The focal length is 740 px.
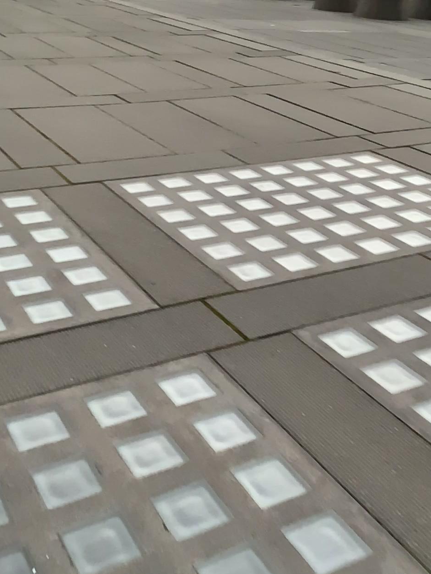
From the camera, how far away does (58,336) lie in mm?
2932

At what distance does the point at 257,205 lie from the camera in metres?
4.41

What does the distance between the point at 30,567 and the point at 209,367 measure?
1.07 m

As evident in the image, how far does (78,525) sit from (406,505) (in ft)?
3.05

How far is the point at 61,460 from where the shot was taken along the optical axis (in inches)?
88.7

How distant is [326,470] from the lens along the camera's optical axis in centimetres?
228

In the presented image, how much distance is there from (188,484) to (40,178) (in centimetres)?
293

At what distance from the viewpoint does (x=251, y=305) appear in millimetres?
3244

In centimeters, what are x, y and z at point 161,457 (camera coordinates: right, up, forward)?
(-17, -53, 231)

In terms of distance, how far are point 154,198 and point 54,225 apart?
72 cm

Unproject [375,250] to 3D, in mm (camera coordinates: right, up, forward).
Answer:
(845, 195, 3882)

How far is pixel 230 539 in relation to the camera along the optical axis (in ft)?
6.57

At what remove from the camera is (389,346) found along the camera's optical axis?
3000 mm

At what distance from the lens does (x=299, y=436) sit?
2425 millimetres

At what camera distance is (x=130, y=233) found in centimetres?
391

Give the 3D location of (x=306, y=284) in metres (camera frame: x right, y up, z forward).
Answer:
(0.43, 0.01, 3.46)
